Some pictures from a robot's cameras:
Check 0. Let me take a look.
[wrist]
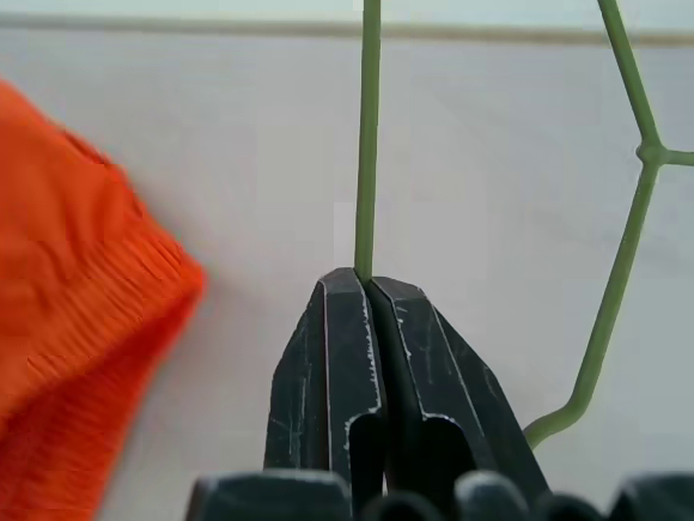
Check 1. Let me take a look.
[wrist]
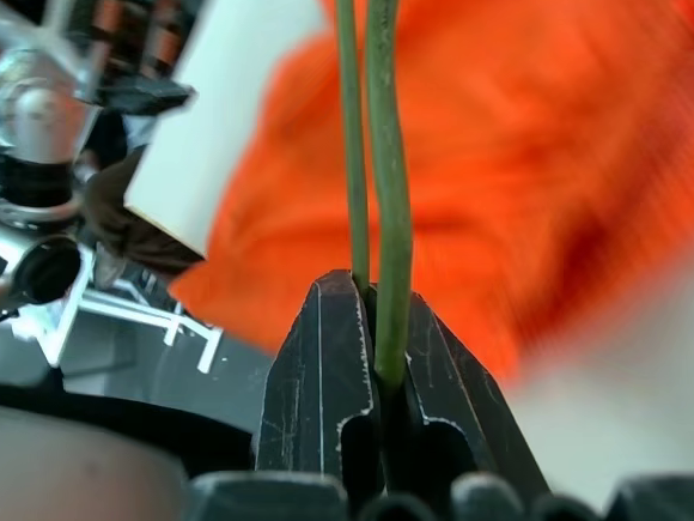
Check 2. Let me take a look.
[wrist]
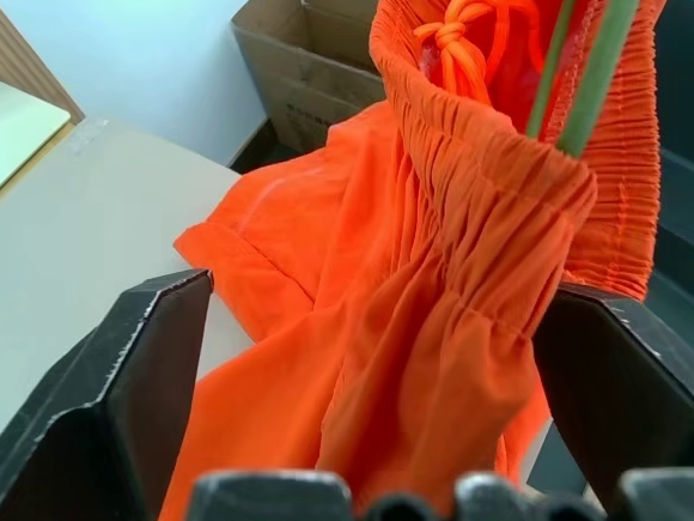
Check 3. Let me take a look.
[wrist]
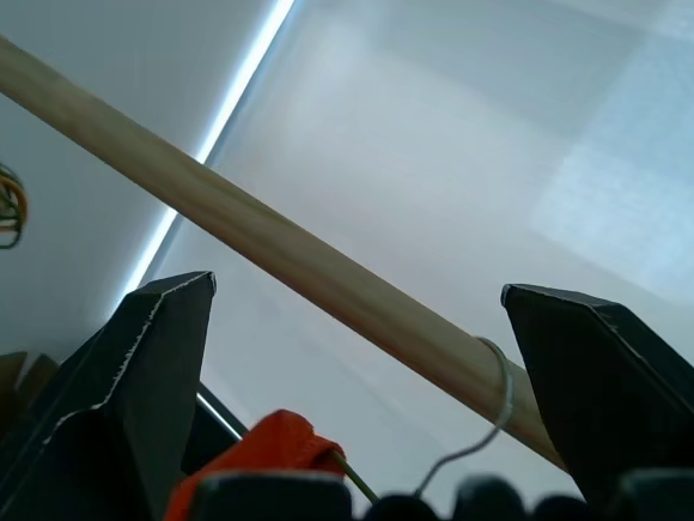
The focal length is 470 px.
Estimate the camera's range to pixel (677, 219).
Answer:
34 inches.
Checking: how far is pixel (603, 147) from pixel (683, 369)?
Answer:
38 inches.
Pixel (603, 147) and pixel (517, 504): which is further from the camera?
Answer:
Pixel (603, 147).
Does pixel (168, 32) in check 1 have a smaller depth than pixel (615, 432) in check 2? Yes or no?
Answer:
No.
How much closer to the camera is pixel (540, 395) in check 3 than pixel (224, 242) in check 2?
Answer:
8 inches.
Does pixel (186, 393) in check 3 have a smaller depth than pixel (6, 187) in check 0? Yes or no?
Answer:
Yes.
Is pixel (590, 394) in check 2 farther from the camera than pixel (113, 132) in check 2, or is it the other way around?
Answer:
Pixel (113, 132) in check 2.
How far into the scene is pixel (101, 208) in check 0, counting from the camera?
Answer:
6 inches.
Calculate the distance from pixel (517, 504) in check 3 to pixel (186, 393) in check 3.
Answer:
2 inches.
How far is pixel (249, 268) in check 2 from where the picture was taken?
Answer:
11 inches.
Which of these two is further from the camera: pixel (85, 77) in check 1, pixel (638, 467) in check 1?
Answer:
Pixel (85, 77) in check 1.
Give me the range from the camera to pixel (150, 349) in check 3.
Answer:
3 inches.
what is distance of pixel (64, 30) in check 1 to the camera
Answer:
9 inches.
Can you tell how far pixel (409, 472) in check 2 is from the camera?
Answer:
3 inches.
